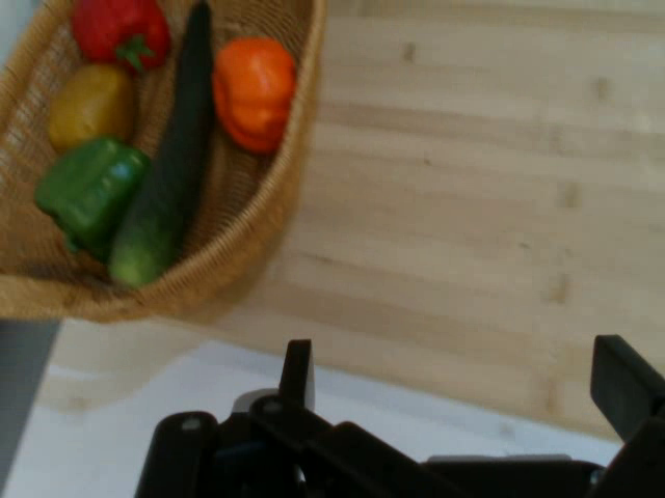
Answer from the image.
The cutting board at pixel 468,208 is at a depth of 17.7in.
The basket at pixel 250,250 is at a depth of 16.8in.
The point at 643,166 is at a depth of 17.1in.
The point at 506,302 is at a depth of 16.3in.
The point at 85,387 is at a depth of 18.3in.
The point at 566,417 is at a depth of 14.9in.
